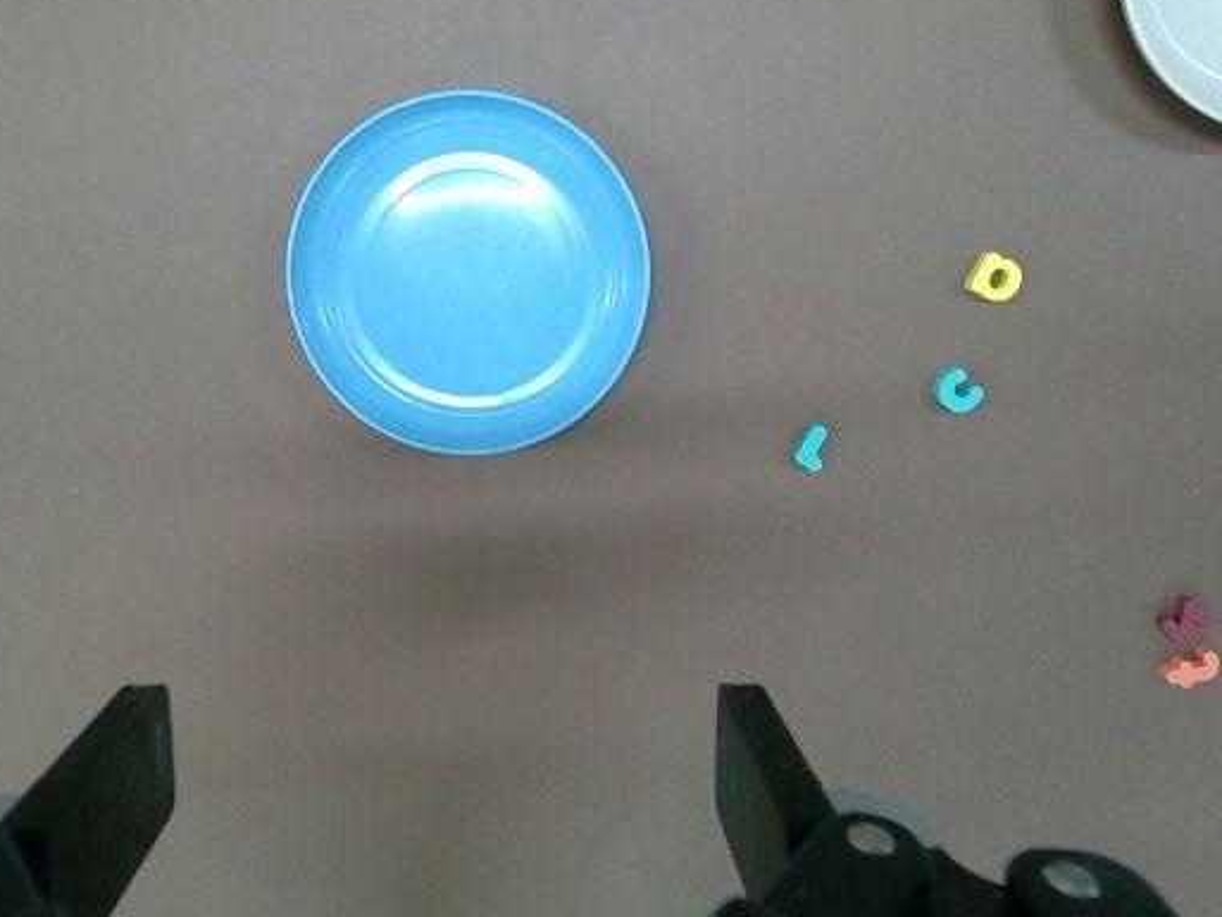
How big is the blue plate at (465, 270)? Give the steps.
Actual size ≈ 19.9 cm
Edge pixels: (287, 273), (651, 273)
Size in the image = 651 - 287 = 364 px
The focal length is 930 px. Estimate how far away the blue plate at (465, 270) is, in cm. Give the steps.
Distance from the camera = focal length × actual size / size in the image = 930 × 19.9 / 364 = 50.8 cm
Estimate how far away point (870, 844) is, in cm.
10.2
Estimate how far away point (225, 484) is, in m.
0.546
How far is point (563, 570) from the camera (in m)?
0.547
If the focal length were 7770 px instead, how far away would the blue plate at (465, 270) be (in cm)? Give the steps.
Distance from the camera = focal length × actual size / size in the image = 7770 × 19.9 / 364 = 424.8 cm
